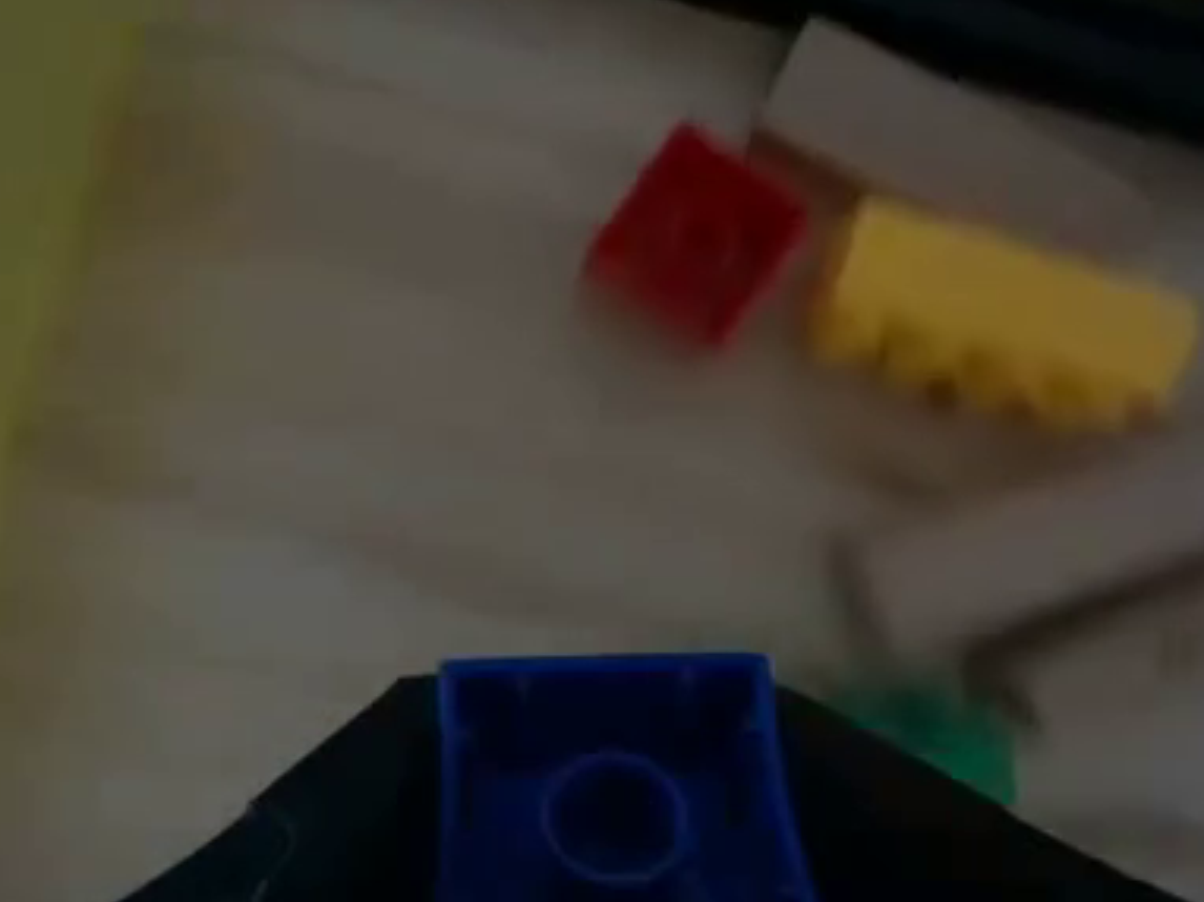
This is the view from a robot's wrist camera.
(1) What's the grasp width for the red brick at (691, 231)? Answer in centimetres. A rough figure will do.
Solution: 3 centimeters.
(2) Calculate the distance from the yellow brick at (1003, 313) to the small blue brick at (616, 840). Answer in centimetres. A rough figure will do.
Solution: 14 centimeters.
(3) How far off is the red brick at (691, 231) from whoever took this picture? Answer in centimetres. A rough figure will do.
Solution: 20 centimeters.
